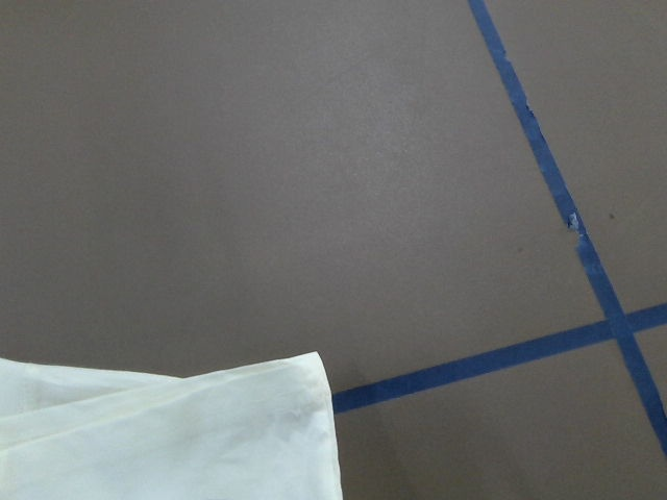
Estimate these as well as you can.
Q1. Depth of pixel (247, 315) from the viewer in cm?
A1. 26.0 centimeters

Q2. Tell me how far into the scene pixel (589, 331) sits, measured from the camera. (Unit: cm)
A2. 24.8 centimeters

Q3. Camera-to-pixel (291, 75) range in cm?
A3. 30.7 centimeters

Q4. What's the camera's distance to pixel (417, 255) in cm?
A4. 26.5 centimeters

Q5. Let me check the distance from pixel (317, 155) to pixel (291, 75). (Unit: cm)
A5. 6.0 centimeters

